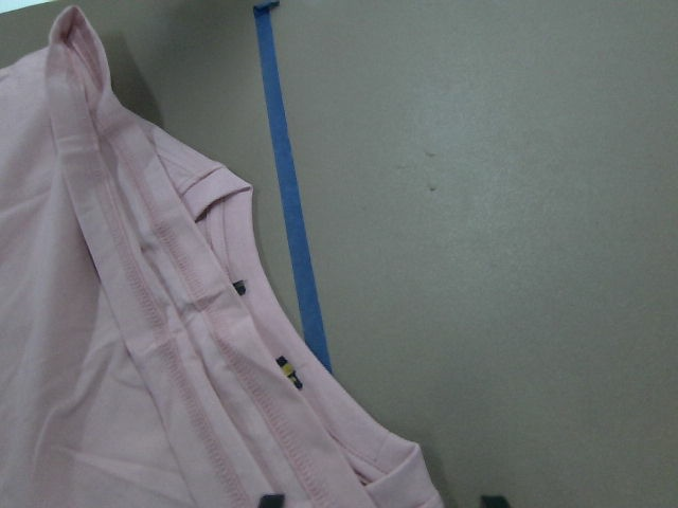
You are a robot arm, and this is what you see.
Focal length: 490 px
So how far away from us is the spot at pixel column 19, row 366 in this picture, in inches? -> 9.4 inches.
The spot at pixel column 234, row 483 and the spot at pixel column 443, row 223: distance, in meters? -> 0.153 meters.
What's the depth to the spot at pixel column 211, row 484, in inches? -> 8.2 inches.
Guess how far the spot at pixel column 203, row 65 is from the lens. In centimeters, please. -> 30.7 centimeters.
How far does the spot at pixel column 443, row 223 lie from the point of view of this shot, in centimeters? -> 24.7 centimeters.
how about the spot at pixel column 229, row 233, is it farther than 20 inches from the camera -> Nope.
